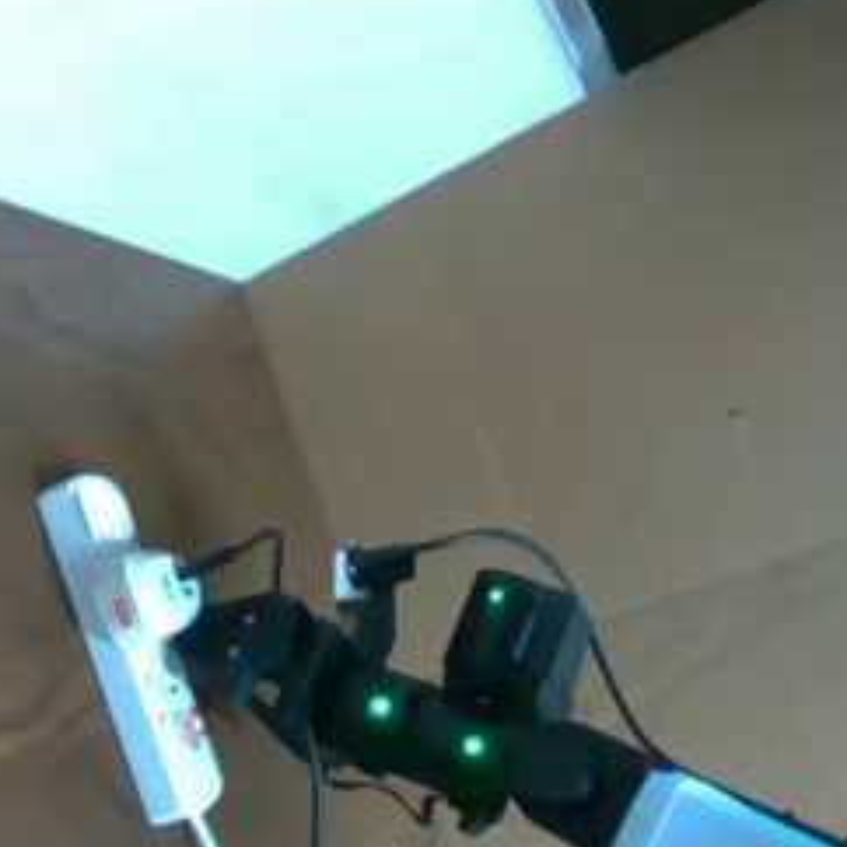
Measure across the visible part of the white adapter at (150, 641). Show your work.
Actual size: about 20.4 cm
Edge pixels: (92, 476), (209, 806)
Apparent size = sqrt((209 - 92)^2 + (806 - 476)^2) = 350 px
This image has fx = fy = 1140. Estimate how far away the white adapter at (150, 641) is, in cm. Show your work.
Distance from the camera = focal length * actual size / apparent size = 1140 * 20.4 / 350 = 66.4 cm
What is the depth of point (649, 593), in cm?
92.0
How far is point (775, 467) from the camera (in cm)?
87.6
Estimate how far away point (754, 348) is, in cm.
88.2
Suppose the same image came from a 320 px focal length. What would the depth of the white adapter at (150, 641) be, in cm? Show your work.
Distance from the camera = focal length * actual size / apparent size = 320 * 20.4 / 350 = 18.7 cm
